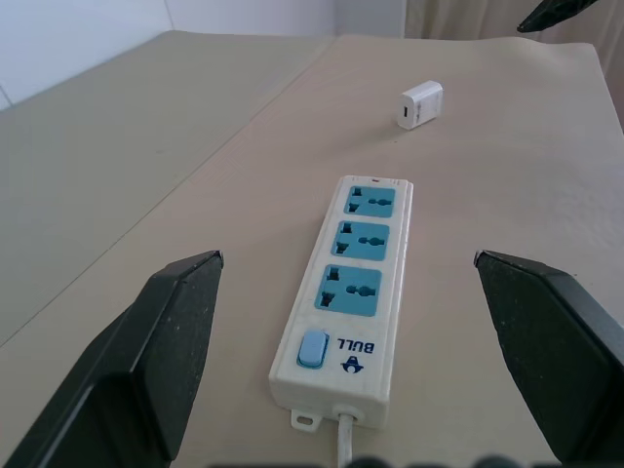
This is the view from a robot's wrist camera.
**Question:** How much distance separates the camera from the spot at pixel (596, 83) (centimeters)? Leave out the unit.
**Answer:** 44.9

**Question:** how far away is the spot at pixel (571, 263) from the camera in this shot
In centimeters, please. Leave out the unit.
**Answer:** 24.7

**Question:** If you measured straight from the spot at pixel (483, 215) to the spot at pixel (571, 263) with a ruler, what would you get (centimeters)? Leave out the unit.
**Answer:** 6.7

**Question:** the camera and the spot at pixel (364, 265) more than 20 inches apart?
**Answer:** No

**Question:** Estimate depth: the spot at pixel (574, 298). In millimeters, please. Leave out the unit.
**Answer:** 69

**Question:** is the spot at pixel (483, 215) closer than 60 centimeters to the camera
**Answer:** Yes

